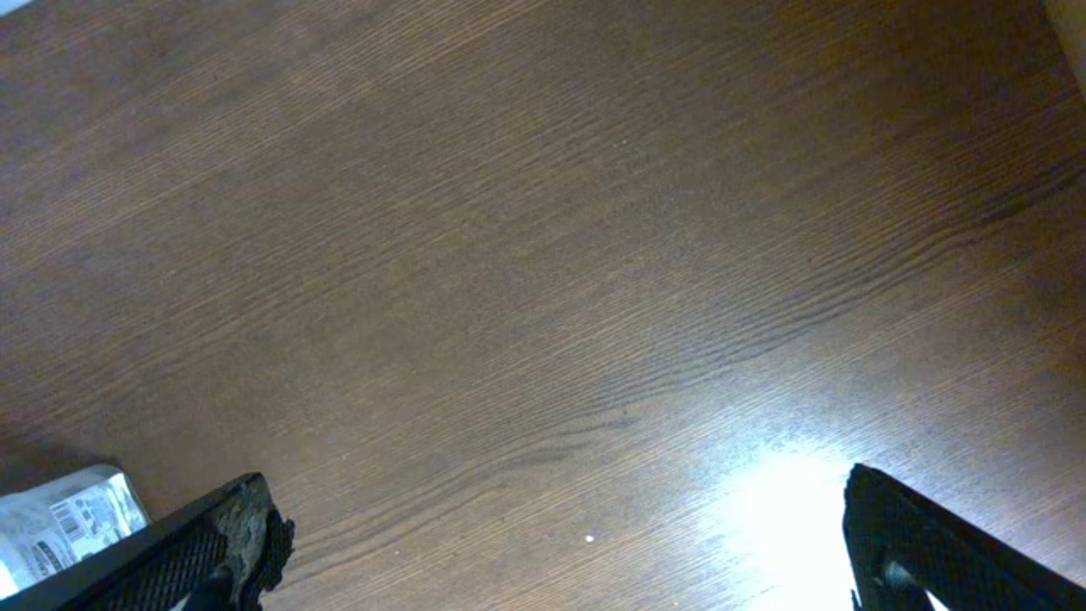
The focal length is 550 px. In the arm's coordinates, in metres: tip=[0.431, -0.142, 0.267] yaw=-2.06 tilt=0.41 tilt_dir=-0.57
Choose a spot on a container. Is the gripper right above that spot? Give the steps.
Container: at (65, 518)
Going straight down, the gripper lands at: (524, 347)
Offset right in the picture ≈ -0.252 m
Offset up in the picture ≈ -0.090 m
Picture right, in the arm's axes = (cos(yaw), sin(yaw)) = (cos(-2.06), sin(-2.06)) = (-0.470, -0.883)
Picture up, in the arm's axes = (-sin(yaw), cos(yaw)) = (0.883, -0.470)
Move = offset right × picture right + offset up × picture up = -0.252 × (-0.470, -0.883) + (-0.090) × (0.883, -0.470) = (0.039, 0.265) m
New position = tip + move = (0.431, -0.142) + (0.039, 0.265) = (0.470, 0.123) m
Length of the move = √(0.039² + 0.265²) = 0.268 m
Lined up (within 0.02 m)? 0.268 ≥ 0.02, so no
